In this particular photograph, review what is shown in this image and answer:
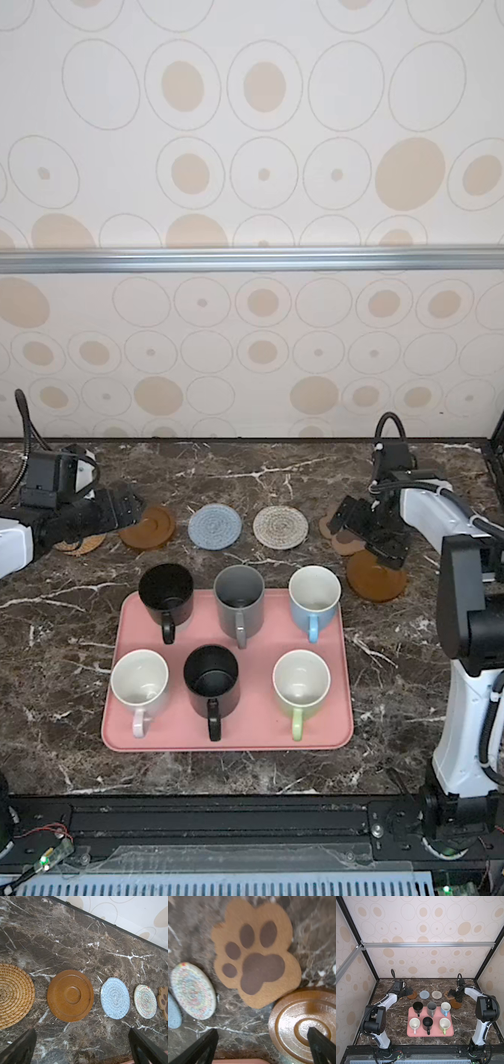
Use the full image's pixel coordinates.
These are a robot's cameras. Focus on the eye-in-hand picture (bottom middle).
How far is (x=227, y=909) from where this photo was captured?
0.114m

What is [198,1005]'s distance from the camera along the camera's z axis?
0.191m

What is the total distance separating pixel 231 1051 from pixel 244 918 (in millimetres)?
226

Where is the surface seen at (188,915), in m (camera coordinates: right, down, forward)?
(-0.091, -0.089, 0.150)

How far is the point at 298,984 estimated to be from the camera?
10.2 cm

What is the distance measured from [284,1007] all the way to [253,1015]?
58mm

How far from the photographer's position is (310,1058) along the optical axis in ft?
0.412

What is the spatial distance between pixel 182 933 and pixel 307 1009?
213mm

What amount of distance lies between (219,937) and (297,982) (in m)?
0.112

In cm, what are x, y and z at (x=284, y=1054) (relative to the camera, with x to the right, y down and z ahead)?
(4.9, 10.4, 13.6)

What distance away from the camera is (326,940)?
8.3cm

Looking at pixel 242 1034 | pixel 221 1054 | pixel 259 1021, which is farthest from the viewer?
pixel 221 1054

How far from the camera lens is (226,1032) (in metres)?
0.191

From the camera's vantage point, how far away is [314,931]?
86 mm

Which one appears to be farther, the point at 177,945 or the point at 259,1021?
the point at 177,945

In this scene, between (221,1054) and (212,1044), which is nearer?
(212,1044)

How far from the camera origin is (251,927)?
107 millimetres
